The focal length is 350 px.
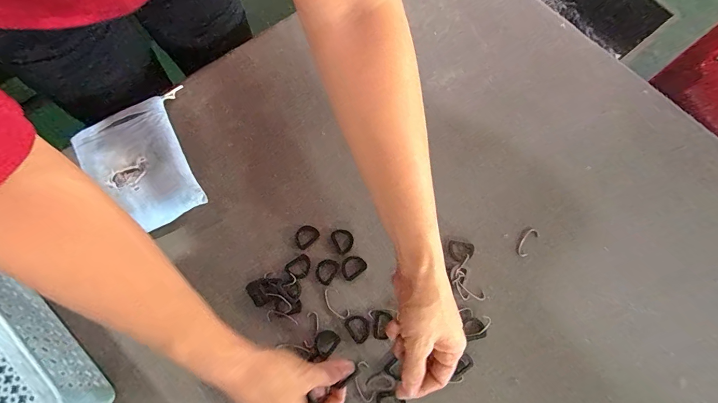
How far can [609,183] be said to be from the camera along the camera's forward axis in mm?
430

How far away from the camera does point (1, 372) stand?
0.363 metres

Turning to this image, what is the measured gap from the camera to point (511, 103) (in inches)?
18.64

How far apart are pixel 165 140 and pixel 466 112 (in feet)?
1.257

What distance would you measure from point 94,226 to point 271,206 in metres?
0.192

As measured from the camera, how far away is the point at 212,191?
1.369 ft

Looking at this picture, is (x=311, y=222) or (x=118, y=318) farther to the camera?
(x=311, y=222)

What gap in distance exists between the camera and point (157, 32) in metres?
0.524

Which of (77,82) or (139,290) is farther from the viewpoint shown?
(77,82)

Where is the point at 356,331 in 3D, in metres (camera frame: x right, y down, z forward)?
(-0.003, 0.141, 0.377)

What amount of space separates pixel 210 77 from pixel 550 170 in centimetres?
47.6

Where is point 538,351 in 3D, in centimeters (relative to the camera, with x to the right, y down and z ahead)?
(19.4, 16.3, 37.7)

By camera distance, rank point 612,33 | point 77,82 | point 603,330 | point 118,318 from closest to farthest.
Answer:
1. point 118,318
2. point 603,330
3. point 77,82
4. point 612,33

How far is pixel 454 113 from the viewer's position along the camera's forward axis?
0.461 meters

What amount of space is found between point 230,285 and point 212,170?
5.68 inches

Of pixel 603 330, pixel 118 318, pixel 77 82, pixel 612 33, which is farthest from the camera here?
pixel 612 33

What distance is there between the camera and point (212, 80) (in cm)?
48.9

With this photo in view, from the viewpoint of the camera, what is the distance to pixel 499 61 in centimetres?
49.9

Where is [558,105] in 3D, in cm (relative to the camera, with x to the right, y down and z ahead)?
(27.0, -12.9, 46.9)

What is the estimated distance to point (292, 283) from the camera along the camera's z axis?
391 millimetres

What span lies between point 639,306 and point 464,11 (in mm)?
456

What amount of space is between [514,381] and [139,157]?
49.0 cm

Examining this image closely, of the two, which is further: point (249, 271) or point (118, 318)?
point (249, 271)
